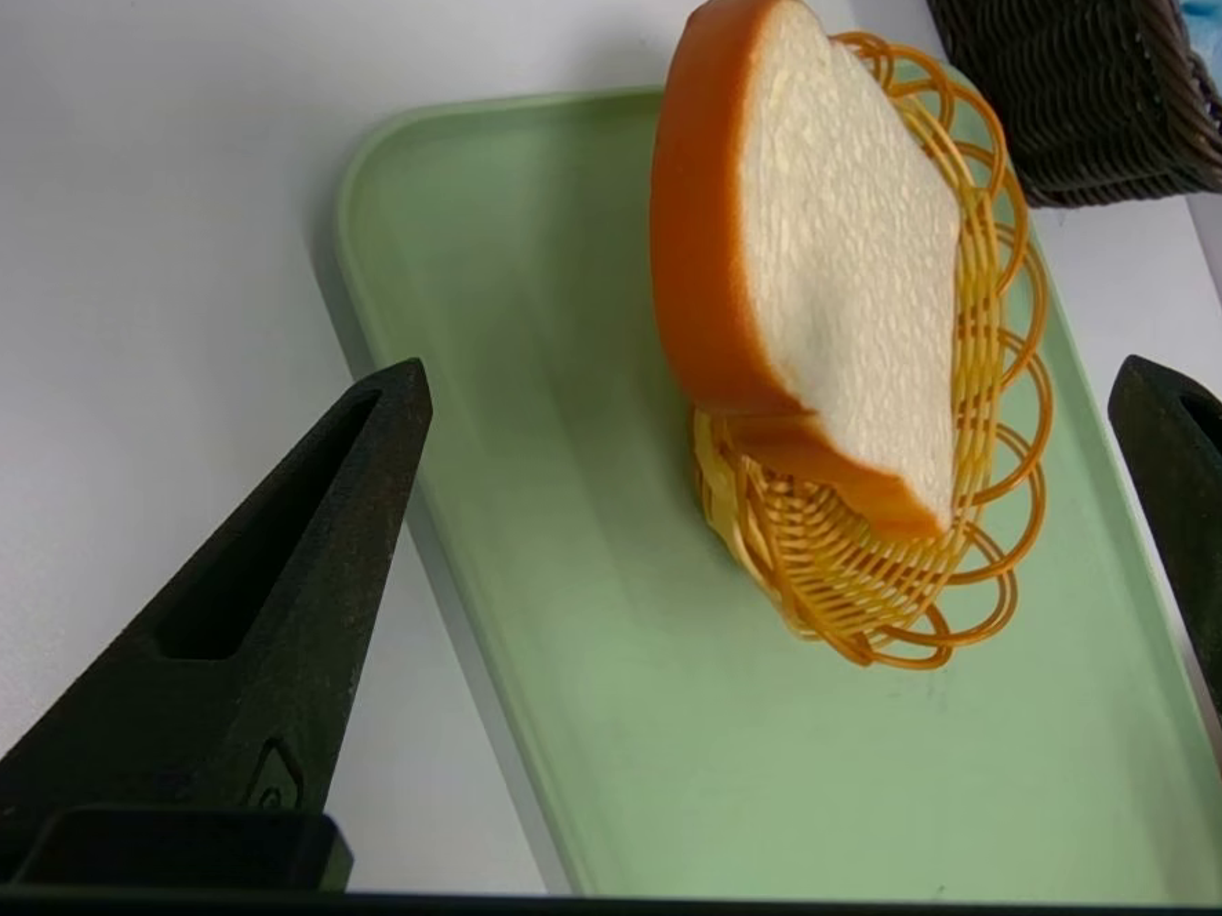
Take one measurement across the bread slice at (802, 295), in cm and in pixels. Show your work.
Real span: about 10.5 cm
Opposite edges: (799, 477), (809, 8)
Apparent span = sqrt((809 - 799)^2 + (477 - 8)^2) = 469 px
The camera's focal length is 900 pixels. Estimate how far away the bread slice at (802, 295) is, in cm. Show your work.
Distance = focal length * real span / apparent span = 900 * 10.5 / 469 = 20.1 cm
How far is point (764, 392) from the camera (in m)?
0.18
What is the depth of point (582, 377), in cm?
24.9
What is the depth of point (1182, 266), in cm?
44.9
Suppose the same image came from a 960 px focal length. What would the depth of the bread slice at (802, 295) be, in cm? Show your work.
Distance = focal length * real span / apparent span = 960 * 10.5 / 469 = 21.5 cm
